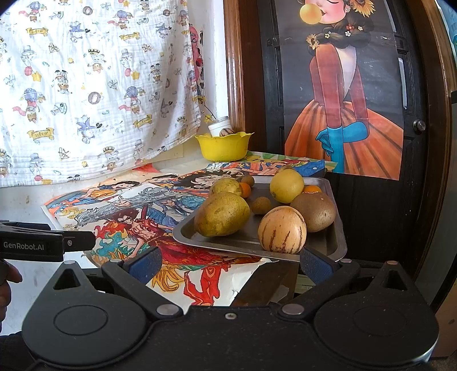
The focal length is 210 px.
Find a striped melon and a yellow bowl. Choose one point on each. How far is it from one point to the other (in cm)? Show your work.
Striped melon: pixel (281, 232), depth ≈ 20.2 cm
Yellow bowl: pixel (227, 148), depth ≈ 71.4 cm
Difference across the image ≈ 20.6 cm
Depth difference = 71.4 − 20.2 = 51.2 cm
Total distance = √(difference across the image² + depth difference²) = √(20.6² + 51.2²) = 55.2 cm
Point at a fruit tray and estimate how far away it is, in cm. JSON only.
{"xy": [329, 241], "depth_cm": 22.6}
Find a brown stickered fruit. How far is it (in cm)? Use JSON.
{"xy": [260, 205], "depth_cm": 31.1}
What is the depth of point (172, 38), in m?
0.576
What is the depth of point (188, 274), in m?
0.172
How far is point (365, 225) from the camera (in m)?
0.919
